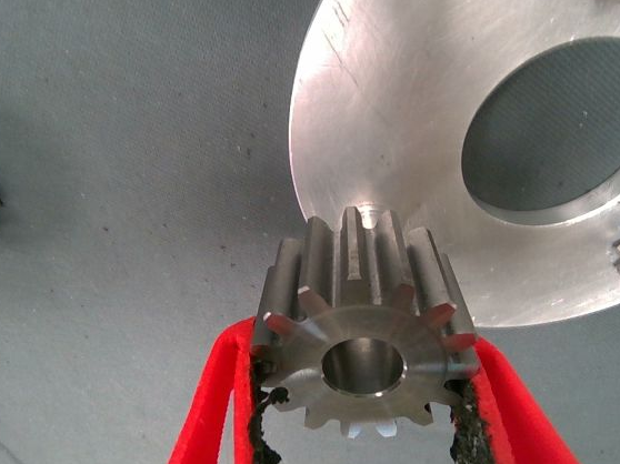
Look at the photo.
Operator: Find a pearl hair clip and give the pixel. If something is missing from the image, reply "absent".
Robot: absent
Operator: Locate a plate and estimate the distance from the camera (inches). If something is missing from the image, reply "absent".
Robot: (413, 128), 4 in
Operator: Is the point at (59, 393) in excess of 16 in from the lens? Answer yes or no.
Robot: No.
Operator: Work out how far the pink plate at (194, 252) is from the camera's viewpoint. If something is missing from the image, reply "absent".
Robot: absent
